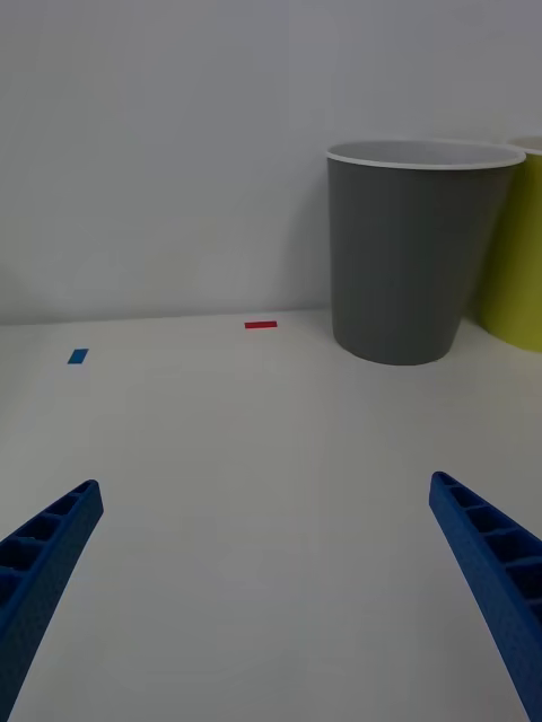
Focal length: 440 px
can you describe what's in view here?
a dark gray, bucket-like container with a white rim stands on a white surface near a pale wall, with a yellow-green one partly cut off beside it. there are small blue and red marks on the surface, and two blue gripper fingers reach in from the bottom corners.

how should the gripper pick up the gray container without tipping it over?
grip it gently and keep it upright

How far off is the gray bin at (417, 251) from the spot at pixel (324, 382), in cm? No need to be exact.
17 cm

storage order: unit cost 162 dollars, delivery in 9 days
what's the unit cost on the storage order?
162 dollars

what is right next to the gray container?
a yellow-green container is next to it, on the right.

